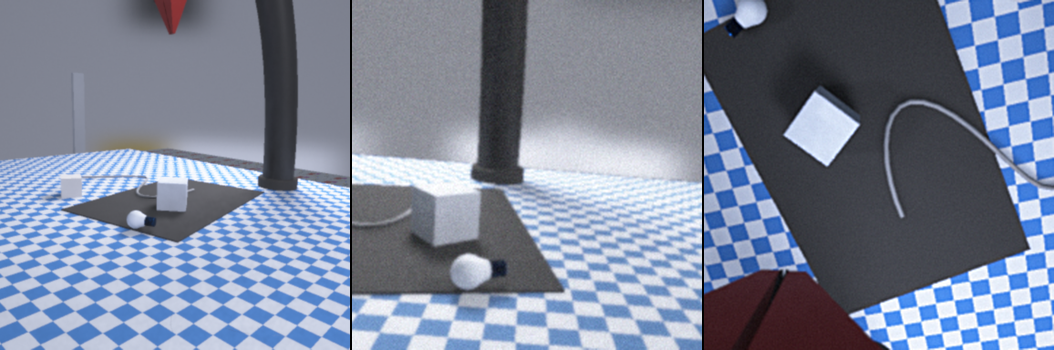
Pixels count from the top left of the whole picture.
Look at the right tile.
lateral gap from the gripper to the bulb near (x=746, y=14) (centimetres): left 6.9
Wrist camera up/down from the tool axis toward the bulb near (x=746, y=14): up
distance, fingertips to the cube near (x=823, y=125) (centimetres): 24.0
